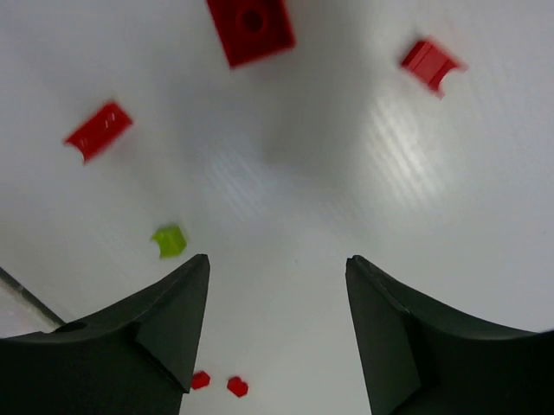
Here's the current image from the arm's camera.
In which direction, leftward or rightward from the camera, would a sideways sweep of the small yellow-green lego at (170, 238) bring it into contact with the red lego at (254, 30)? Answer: Rightward.
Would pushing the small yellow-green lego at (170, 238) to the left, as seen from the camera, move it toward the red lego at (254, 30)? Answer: No.
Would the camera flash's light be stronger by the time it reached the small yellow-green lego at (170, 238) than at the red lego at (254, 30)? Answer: No.
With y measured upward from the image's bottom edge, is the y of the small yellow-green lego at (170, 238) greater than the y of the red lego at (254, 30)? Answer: No.
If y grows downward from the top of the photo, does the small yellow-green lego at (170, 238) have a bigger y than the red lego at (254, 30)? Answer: Yes.
